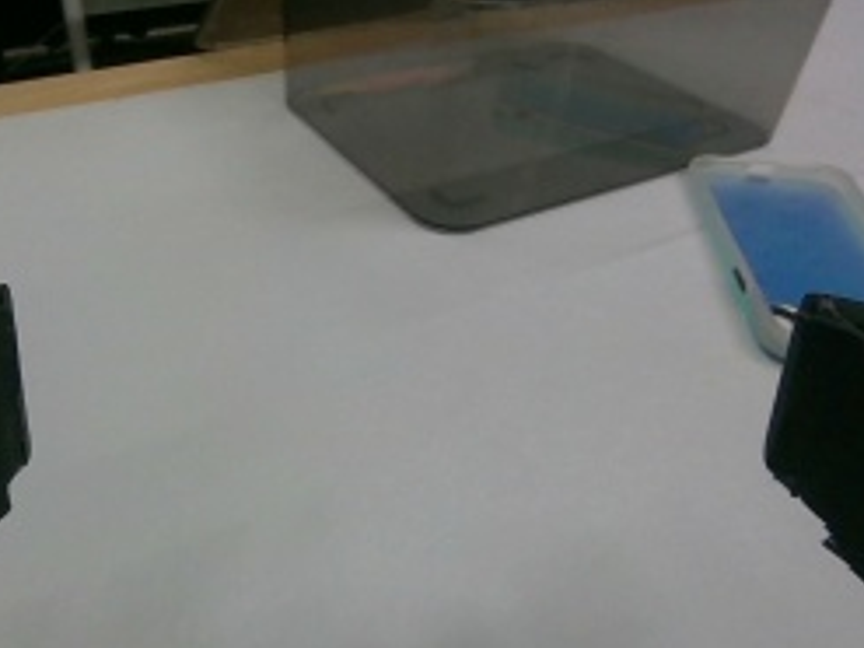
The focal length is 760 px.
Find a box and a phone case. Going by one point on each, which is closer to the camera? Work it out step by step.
Box: at (550, 36), depth ≈ 28.9 cm
Phone case: at (802, 236), depth ≈ 33.3 cm
Compare the depths: 28.9 < 33.3
Closer to the camera: box
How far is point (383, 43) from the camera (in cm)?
31.6
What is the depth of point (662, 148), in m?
0.360
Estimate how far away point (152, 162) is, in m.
0.374
